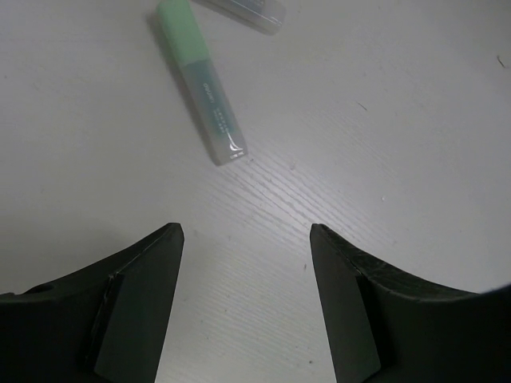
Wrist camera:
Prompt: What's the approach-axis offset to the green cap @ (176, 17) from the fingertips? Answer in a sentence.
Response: For the fingertips to be even with the green cap @ (176, 17), the arm must advance 14.7 cm.

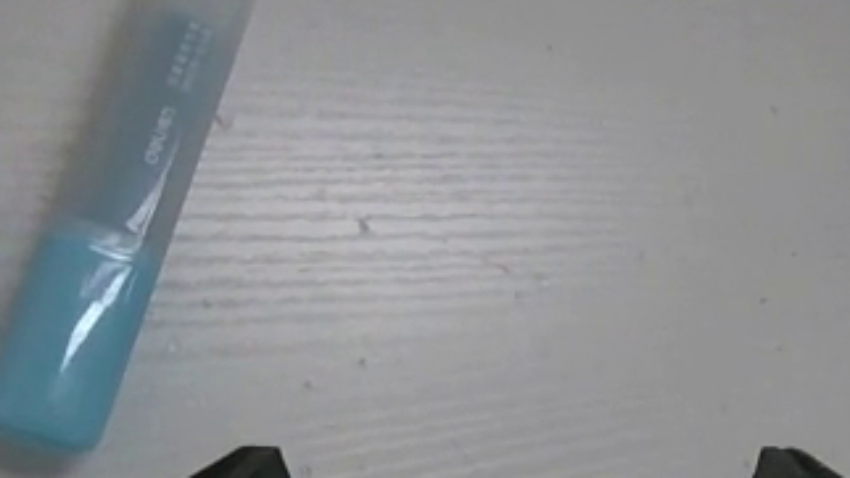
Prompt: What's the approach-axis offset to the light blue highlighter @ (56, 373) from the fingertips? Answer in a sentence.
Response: For the fingertips to be even with the light blue highlighter @ (56, 373), the arm must advance 4.2 cm.

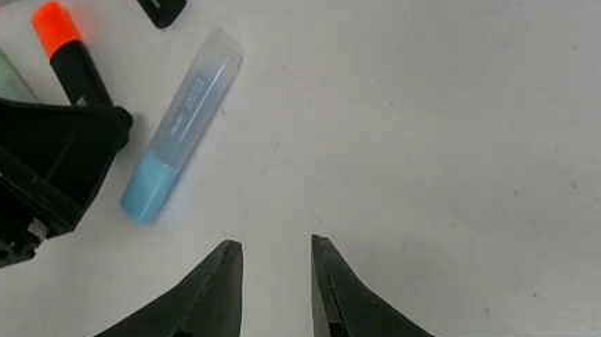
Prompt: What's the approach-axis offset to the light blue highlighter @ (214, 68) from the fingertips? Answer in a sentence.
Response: For the fingertips to be even with the light blue highlighter @ (214, 68), the arm must advance 14.3 cm.

